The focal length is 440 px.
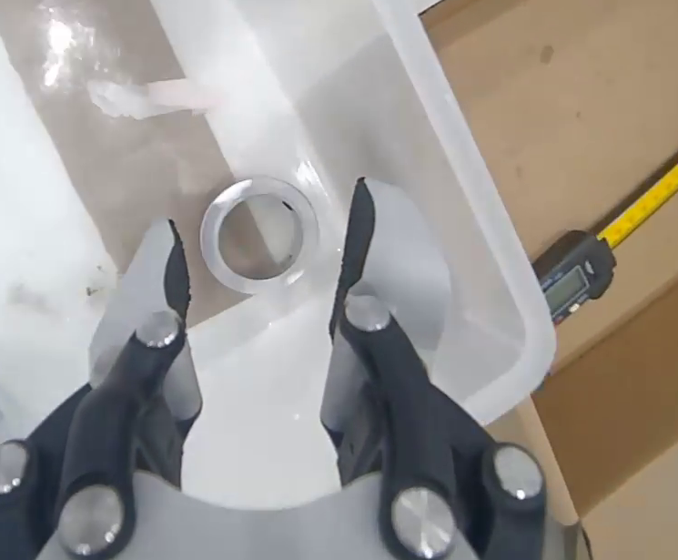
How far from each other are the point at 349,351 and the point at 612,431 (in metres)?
0.20

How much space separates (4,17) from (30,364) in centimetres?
14.1

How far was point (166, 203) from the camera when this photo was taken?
0.17 meters

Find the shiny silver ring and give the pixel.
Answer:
[260, 189]

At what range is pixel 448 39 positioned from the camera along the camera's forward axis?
193 millimetres

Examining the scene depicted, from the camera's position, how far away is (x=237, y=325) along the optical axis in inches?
7.87

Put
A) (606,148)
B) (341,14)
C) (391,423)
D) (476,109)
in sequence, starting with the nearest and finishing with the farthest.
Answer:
1. (391,423)
2. (341,14)
3. (476,109)
4. (606,148)

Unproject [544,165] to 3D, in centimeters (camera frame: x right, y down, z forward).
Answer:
(10.3, -5.8, 23.0)

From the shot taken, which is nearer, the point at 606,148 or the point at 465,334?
the point at 465,334

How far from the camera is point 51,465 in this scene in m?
0.07

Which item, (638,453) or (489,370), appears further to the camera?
(638,453)

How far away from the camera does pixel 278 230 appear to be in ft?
0.63

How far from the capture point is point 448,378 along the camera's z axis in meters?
0.14

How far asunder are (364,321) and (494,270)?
4.8 centimetres

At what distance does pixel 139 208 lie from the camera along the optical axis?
0.17 m

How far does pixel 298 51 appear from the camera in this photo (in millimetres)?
172

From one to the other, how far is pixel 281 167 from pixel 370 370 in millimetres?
124

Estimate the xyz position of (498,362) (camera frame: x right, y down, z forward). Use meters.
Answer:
(0.045, 0.023, 0.137)
